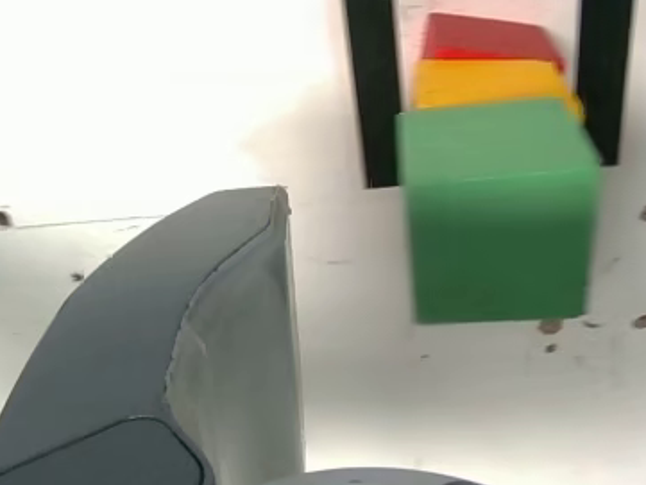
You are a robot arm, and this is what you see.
### The yellow cube at x=484, y=85 and the surface at x=97, y=190: how much farther off is the second one? Tell me briefly.
97 mm behind.

### The surface at x=425, y=330 from the yellow cube at x=484, y=85, distance? Tell me briefly.
roughly 152 mm

### The surface at x=444, y=51 and the surface at x=401, y=376: which one is nearer to the camera? Tell me briefly.
Going with the surface at x=444, y=51.

### Could you check which is nearer to the camera, the surface at x=425, y=330 or the surface at x=383, y=90? Answer in a sentence.
That would be the surface at x=383, y=90.

### What distance separates the surface at x=369, y=135 from the camera? Tell me briefly.
274 mm from the camera.

